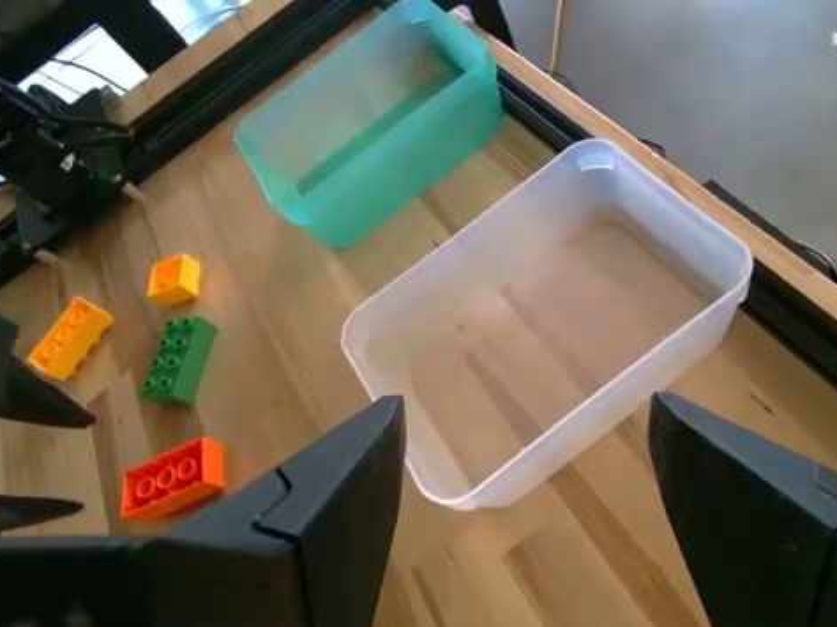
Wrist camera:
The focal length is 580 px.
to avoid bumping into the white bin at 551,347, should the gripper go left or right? left
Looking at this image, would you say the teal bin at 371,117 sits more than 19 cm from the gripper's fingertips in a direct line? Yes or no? yes
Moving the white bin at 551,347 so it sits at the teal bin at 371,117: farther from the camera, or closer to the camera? farther
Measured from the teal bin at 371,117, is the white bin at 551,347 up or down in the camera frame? down
